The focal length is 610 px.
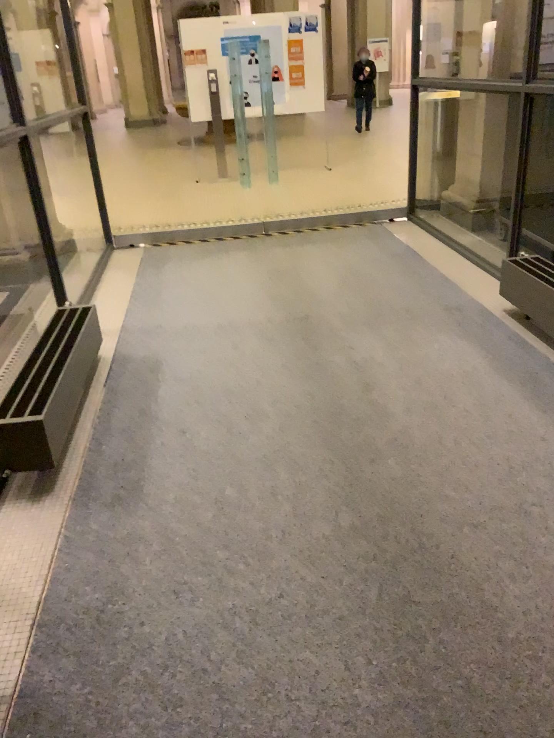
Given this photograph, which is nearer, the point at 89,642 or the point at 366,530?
the point at 89,642

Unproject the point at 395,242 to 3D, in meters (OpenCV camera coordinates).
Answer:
(0.95, -0.95, 4.88)

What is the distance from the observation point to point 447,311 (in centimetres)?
355

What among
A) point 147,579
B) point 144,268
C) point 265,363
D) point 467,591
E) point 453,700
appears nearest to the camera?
point 453,700

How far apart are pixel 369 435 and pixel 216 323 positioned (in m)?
1.51

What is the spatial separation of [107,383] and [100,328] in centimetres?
74

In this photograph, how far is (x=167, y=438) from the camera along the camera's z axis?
2.53m

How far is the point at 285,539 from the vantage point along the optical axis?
1.94 metres

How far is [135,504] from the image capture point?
2.15 m

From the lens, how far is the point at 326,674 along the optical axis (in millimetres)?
1497

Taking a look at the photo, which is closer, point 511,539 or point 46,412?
point 511,539

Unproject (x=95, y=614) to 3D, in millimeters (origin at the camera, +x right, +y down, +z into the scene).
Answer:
(-505, 708, 1716)

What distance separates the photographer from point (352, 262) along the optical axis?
450cm

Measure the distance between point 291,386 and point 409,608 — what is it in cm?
135

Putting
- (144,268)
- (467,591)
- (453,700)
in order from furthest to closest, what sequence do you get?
(144,268)
(467,591)
(453,700)

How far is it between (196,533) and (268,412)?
0.78 m

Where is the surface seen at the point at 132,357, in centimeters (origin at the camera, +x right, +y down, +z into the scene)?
(-76, -2, 327)

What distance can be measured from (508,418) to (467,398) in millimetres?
213

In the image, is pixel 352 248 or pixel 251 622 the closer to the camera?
pixel 251 622

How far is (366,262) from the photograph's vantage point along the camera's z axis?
448cm

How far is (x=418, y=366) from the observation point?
2.94 meters

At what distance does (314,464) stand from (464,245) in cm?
296

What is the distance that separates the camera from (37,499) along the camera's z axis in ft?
7.30
